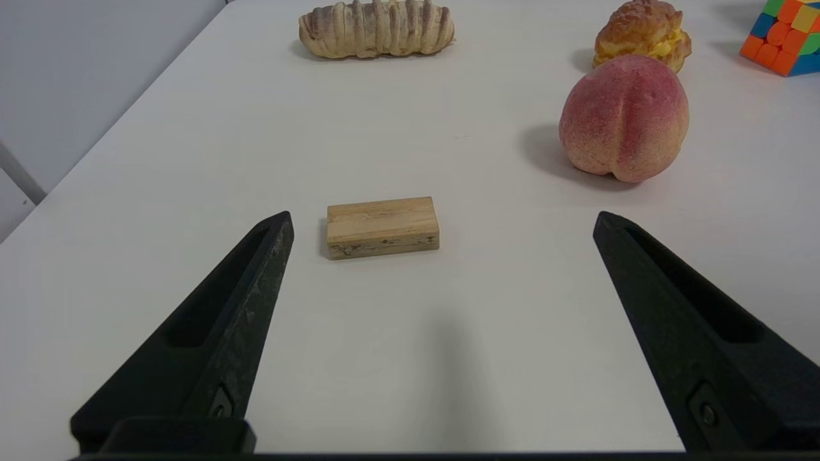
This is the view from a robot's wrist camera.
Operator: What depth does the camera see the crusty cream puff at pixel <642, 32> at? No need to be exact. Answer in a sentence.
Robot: From the viewpoint of this photo, the crusty cream puff at pixel <642, 32> is 339mm away.
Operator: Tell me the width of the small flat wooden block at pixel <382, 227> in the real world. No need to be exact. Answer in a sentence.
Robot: The small flat wooden block at pixel <382, 227> is approximately 31mm in width.
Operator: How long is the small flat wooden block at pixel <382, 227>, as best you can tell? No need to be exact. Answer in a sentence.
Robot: Along its longest axis, the small flat wooden block at pixel <382, 227> measures 61mm.
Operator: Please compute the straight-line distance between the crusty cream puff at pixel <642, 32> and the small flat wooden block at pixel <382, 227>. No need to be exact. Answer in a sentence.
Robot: The crusty cream puff at pixel <642, 32> and the small flat wooden block at pixel <382, 227> sit about 287mm from each other.
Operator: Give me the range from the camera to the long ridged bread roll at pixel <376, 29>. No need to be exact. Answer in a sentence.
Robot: The long ridged bread roll at pixel <376, 29> sits 393mm from the camera.
